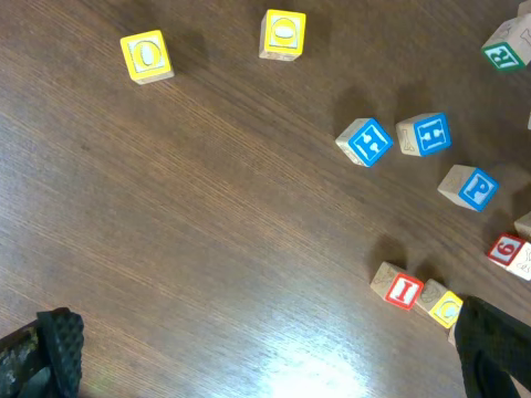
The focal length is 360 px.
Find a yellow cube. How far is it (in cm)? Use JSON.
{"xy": [145, 53], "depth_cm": 26.2}
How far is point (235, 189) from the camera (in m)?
0.322
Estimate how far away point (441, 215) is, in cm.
35.5
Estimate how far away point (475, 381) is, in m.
0.082
